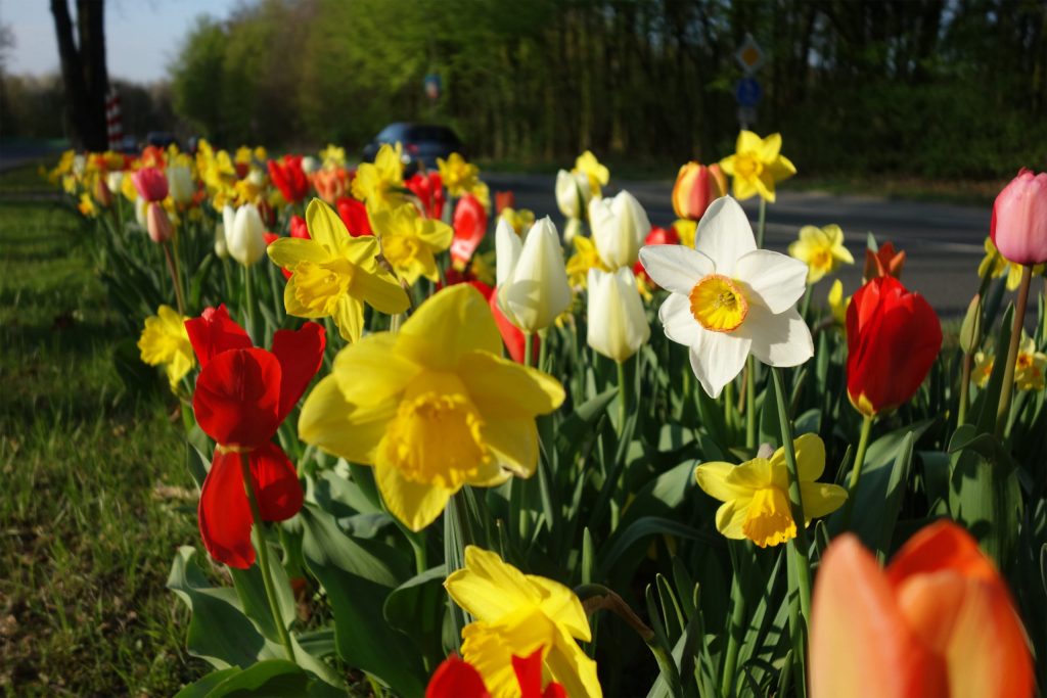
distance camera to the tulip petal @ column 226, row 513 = 62.9 centimetres
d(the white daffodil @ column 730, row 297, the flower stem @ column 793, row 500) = 9.2 centimetres
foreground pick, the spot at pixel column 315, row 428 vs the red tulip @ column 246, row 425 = the spot at pixel column 315, row 428
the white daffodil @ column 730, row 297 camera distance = 61.4 centimetres
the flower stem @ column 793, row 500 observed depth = 60.0 centimetres
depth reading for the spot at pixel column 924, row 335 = 60.8 centimetres
